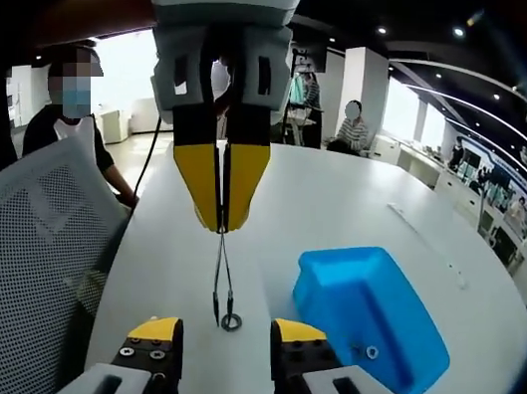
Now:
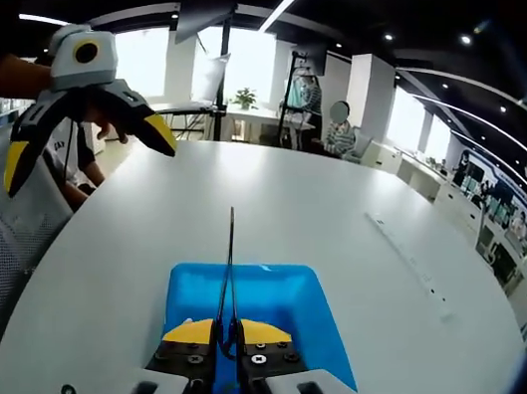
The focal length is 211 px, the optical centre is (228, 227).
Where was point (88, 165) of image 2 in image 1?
[107, 168]
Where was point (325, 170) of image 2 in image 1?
[344, 166]
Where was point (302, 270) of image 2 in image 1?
[373, 250]
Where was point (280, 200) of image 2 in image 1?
[322, 196]
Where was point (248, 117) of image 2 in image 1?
hidden
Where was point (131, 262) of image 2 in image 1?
[224, 260]
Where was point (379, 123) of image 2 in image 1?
[375, 115]
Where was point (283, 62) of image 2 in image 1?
hidden
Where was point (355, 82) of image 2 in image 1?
[349, 74]
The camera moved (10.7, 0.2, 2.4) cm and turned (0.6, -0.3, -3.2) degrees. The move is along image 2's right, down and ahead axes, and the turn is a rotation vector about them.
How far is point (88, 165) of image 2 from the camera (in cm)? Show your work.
In image 1: (107, 168)
Lens distortion: too large to triangulate
Depth ≈ 69.7 cm
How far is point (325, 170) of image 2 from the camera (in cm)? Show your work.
In image 1: (344, 166)
Lens distortion: too large to triangulate
Depth ≈ 61.4 cm
